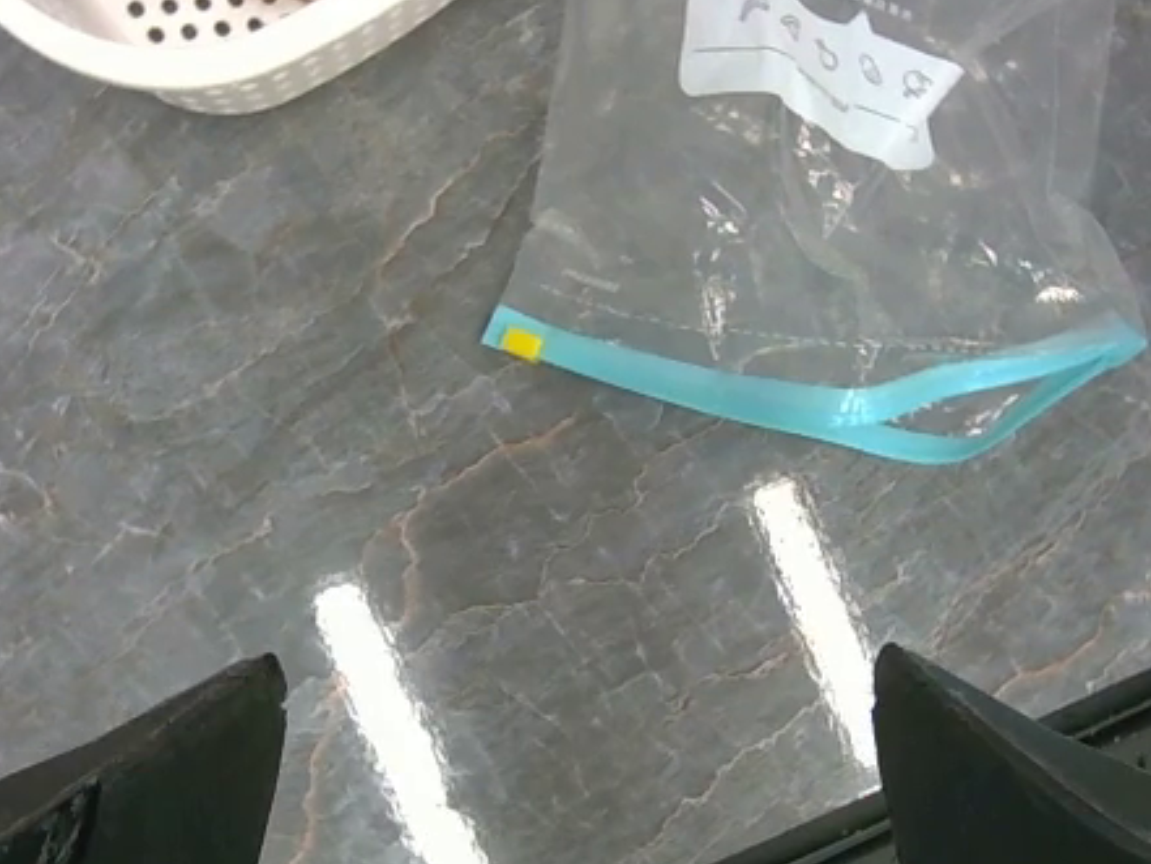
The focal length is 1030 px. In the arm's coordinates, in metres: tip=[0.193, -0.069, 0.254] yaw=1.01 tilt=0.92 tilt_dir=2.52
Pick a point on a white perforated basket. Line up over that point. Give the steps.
White perforated basket: pixel (157, 19)
Spot straight below the gripper: (529, 619)
Offset right in the image ≈ -0.139 m
Offset up in the image ≈ 0.225 m
Image right, in the arm's axes = (cos(yaw), sin(yaw)) = (cos(1.01), sin(1.01)) = (0.532, 0.847)
Image up, in the arm's axes = (-sin(yaw), cos(yaw)) = (-0.847, 0.532)
Move = offset right · image right + offset up · image up = -0.139 · (0.532, 0.847) + 0.225 · (-0.847, 0.532) = (-0.265, 0.002) m
Target = tip + move = (0.193, -0.069) + (-0.265, 0.002) = (-0.072, -0.067) m
Distance to move = √((-0.265)² + 0.002²) = 0.265 m
Lined up before the move (within 0.02 m)? 0.265 ≥ 0.02, so no
